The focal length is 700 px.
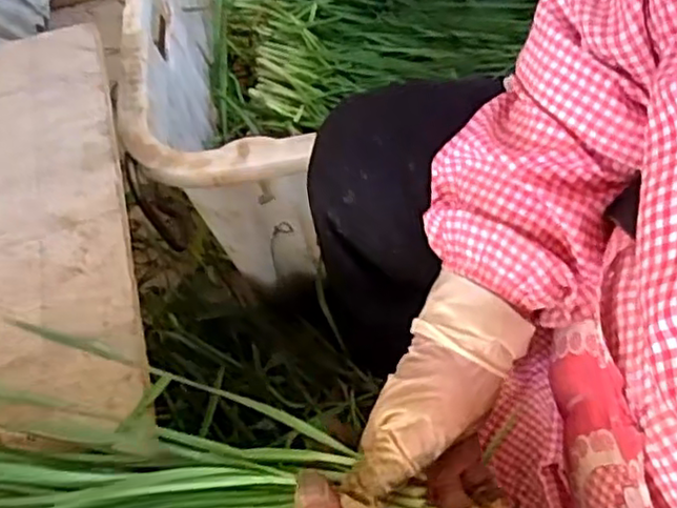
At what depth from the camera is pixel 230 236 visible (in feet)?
2.186

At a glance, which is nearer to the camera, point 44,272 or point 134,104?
point 44,272

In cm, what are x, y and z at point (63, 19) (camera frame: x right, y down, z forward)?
(-46.9, -40.9, 125.9)

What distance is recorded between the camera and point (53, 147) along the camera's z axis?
0.552 meters

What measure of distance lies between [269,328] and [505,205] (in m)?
0.409

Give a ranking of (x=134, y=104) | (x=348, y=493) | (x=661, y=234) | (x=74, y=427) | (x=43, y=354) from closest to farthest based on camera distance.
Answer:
(x=661, y=234) < (x=348, y=493) < (x=74, y=427) < (x=43, y=354) < (x=134, y=104)

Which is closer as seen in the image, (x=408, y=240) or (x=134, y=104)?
(x=408, y=240)

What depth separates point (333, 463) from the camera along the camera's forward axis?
0.370 meters

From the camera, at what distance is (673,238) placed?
230 millimetres

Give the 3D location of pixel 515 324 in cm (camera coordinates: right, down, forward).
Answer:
(9.3, 3.6, 35.8)

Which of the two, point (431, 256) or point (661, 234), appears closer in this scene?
point (661, 234)

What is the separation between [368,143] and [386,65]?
396mm

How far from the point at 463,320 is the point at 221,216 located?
32.9 centimetres

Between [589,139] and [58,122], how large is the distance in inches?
15.93

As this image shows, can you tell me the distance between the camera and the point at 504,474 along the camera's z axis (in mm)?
524

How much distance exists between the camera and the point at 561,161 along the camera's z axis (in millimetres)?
344

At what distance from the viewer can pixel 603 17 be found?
32.9 cm

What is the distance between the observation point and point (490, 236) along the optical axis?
1.164ft

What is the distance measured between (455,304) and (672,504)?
13.4 cm

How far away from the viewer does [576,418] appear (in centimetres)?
38.7

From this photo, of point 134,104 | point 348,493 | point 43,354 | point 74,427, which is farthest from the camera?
point 134,104

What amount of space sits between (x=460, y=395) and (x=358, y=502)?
0.069 metres

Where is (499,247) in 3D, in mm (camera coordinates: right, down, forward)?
(84, -3, 353)
